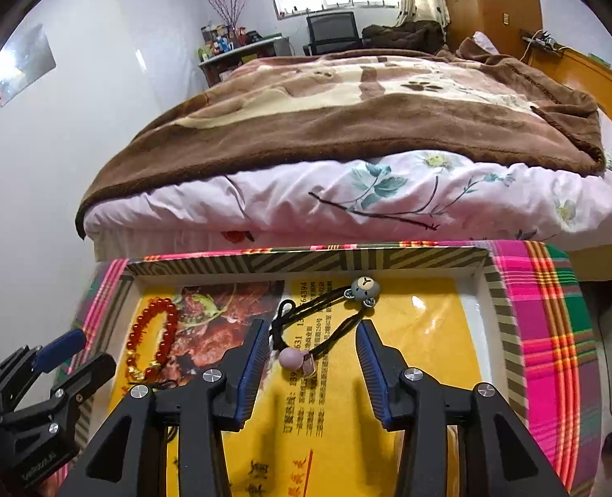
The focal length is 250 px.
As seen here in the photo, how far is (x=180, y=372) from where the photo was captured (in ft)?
0.529

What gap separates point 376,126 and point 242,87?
1.912 feet

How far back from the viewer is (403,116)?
475mm

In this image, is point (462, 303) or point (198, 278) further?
point (198, 278)

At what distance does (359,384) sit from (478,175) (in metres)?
0.343

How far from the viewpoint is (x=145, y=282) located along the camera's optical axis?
0.229 metres

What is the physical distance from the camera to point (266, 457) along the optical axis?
11.3 centimetres

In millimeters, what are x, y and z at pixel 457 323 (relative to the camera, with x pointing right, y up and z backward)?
(104, -50, -145)

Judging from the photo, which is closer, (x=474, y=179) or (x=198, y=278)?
(x=198, y=278)

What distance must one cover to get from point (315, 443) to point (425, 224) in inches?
12.13

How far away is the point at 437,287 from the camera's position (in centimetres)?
16.5

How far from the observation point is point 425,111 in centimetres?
48.1

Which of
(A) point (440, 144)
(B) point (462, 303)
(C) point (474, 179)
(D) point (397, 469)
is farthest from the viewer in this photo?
(A) point (440, 144)

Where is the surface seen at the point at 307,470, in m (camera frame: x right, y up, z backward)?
(0.000, -0.130, -0.105)

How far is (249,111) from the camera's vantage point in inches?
24.11

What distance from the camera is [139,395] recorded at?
0.058 metres

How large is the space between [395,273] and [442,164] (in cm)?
25.6

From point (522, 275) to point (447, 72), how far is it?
1.086m

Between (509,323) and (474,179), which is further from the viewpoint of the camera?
(474,179)

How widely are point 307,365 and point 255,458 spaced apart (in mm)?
72

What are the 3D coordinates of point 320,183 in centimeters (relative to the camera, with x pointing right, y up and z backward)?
(2.2, 9.6, -36.3)

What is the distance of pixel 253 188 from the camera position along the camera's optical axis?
39.0cm

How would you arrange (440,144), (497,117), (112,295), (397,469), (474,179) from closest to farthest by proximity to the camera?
(397,469) < (112,295) < (474,179) < (440,144) < (497,117)
